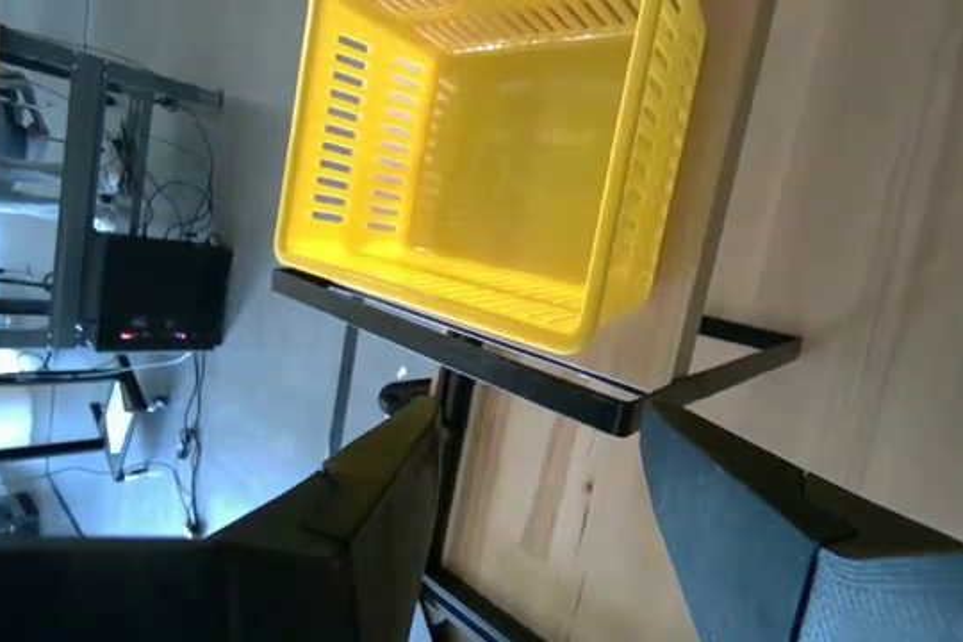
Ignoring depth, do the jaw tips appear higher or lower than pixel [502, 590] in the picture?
higher

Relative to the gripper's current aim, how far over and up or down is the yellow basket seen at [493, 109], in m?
0.01 to the left; 0.06 up

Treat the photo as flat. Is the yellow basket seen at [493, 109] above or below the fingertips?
above

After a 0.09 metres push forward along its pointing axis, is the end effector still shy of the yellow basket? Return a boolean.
true

